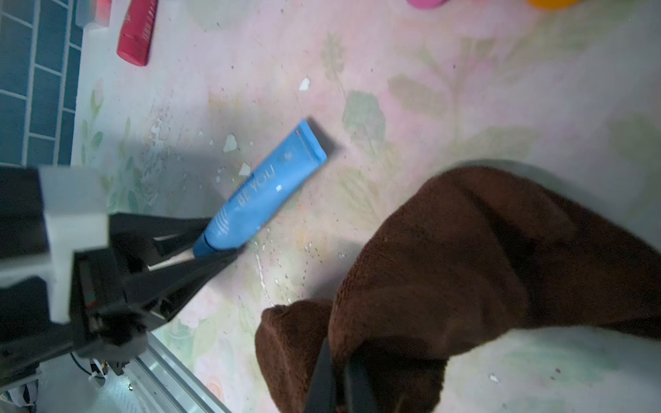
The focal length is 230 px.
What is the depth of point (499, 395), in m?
0.131
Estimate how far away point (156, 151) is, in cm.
31.9
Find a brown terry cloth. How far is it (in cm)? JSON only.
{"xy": [545, 278], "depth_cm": 11.1}
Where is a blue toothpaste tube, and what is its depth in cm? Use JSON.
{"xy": [297, 158], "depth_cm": 17.4}
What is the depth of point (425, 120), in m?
0.153
